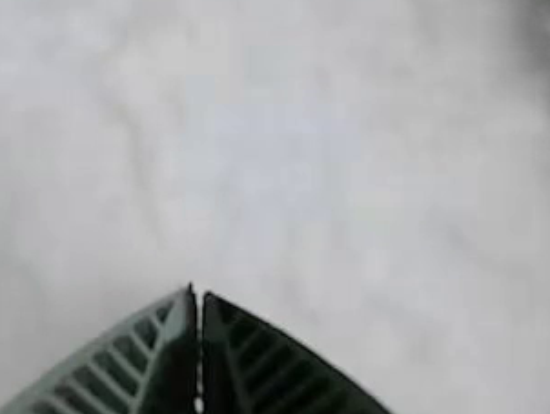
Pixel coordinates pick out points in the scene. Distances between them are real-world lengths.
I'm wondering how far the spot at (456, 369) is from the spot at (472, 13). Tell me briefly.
Roughly 5.8 centimetres.

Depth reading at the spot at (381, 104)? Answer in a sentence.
The camera is 14.3 centimetres from the spot at (381, 104).

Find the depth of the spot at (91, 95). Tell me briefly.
Around 15.6 centimetres.

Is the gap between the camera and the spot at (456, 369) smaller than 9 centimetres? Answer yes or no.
no

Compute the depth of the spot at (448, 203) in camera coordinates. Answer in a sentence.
The spot at (448, 203) sits about 13.8 centimetres away.

